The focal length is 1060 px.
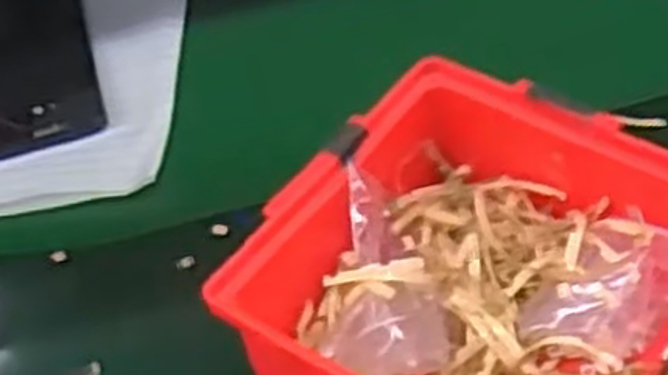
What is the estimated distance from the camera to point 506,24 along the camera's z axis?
56.4 cm

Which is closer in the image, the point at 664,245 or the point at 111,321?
the point at 664,245

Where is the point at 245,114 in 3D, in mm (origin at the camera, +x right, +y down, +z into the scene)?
(-39, -32, 492)

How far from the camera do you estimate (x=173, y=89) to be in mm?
488

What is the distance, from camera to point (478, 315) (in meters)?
0.333

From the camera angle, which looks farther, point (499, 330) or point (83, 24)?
point (83, 24)

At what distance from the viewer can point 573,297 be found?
1.082ft

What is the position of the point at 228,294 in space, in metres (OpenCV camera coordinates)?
(-0.030, 0.031, 0.310)

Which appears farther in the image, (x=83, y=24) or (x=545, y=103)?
(x=83, y=24)

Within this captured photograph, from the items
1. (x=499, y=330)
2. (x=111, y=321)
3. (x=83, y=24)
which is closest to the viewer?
(x=499, y=330)

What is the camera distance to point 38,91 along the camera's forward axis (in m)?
0.496

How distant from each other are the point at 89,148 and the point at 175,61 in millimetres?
61

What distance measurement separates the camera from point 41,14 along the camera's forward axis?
539 millimetres

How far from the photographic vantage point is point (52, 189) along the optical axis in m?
0.443

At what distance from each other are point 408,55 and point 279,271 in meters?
0.253

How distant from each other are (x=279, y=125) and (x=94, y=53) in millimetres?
93

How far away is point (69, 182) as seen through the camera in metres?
0.446

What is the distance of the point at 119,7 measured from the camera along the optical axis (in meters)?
0.534

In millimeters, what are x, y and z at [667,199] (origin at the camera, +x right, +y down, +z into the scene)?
(105, 3, 326)

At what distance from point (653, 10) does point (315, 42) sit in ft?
0.576

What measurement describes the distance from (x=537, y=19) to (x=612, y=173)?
0.793 ft

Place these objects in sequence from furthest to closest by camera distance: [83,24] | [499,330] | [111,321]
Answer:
[83,24]
[111,321]
[499,330]

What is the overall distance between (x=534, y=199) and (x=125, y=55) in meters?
0.226
